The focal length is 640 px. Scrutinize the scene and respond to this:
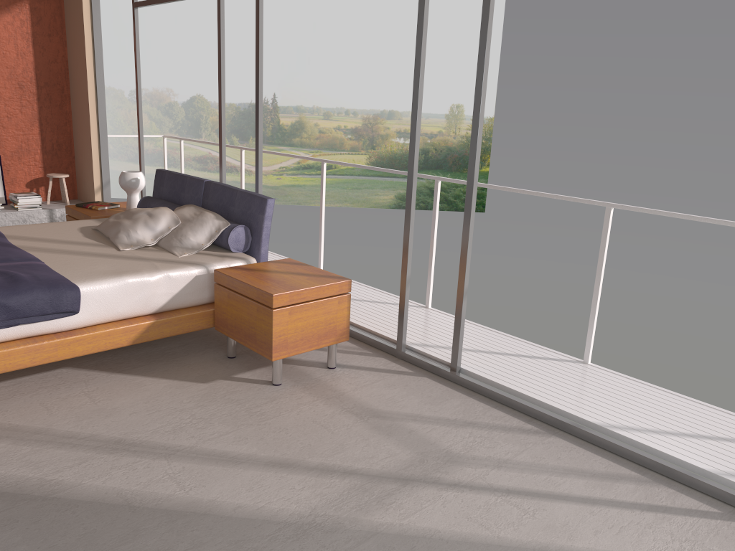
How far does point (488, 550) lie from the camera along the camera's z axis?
7.73 ft

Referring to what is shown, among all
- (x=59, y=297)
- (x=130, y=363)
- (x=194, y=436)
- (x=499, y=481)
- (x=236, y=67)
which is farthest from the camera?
(x=236, y=67)

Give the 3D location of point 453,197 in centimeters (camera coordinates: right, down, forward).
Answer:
(333, -303, 2473)

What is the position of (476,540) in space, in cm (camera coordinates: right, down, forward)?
(41, 100, 241)

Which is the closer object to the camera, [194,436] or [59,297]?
[194,436]

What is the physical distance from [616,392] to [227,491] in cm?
222

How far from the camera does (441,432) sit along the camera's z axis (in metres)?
3.19

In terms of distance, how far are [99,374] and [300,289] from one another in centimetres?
128

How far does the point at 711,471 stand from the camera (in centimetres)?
282

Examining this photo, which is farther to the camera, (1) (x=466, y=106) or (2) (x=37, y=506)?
(1) (x=466, y=106)

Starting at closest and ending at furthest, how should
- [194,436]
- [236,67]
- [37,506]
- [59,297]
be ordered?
[37,506], [194,436], [59,297], [236,67]

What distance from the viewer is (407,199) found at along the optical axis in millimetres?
3840

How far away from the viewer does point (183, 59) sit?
2290cm

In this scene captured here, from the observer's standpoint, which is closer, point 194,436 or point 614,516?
point 614,516

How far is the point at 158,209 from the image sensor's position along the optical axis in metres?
4.47

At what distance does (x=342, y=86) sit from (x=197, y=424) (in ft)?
71.1

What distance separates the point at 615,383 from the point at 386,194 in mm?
21205

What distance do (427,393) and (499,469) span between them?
802mm

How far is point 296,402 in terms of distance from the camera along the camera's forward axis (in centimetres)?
343

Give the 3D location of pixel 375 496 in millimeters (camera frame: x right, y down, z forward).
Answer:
(34, 920, 2652)

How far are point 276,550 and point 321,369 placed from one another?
1.64m

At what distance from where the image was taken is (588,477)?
2.87 meters

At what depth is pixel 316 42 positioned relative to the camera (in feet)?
75.4
